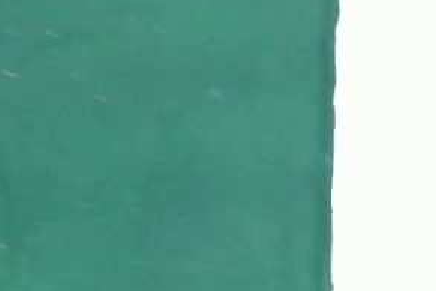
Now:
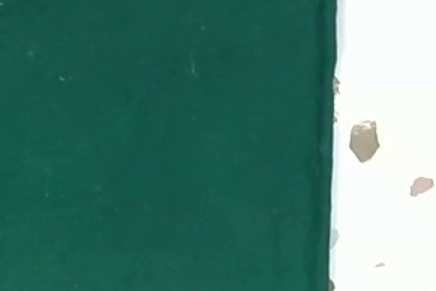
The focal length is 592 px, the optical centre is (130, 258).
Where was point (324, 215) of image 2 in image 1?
[328, 223]
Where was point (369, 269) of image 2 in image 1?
[368, 276]
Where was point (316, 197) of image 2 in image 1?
[321, 206]
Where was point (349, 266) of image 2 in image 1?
[351, 273]
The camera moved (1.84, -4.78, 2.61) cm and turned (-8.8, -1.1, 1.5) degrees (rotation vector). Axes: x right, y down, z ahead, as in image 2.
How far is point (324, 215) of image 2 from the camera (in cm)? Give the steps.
In image 1: (328, 223)
Lens distortion: small
Corrected for the turn = (328, 223) rotated by (8.8, 1.1, -1.5) degrees = (343, 124)
Parallax in y = 124 − 215 = -91 px
Pixels from centre = 124 − 258 = -134 px
Depth = (focal length × move down − pixels from centre × move ahead) ÷ parallax = (592 × (-4.78) − (-134) × 2.61) ÷ (-91) = (-2829.76 − (-349.74)) ÷ (-91) = -2480.02 ÷ (-91) = 27.3 cm
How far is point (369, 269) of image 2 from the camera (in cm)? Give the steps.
In image 1: (368, 276)
Lens distortion: small
Corrected for the turn = (368, 276) rotated by (8.8, 1.1, -1.5) degrees = (382, 178)
Parallax in y = 178 − 269 = -91 px
Pixels from centre = 178 − 258 = -80 px
Depth = (focal length × move down − pixels from centre × move ahead) ÷ parallax = (592 × (-4.78) − (-80) × 2.61) ÷ (-91) = (-2829.76 − (-208.8)) ÷ (-91) = -2620.96 ÷ (-91) = 28.8 cm
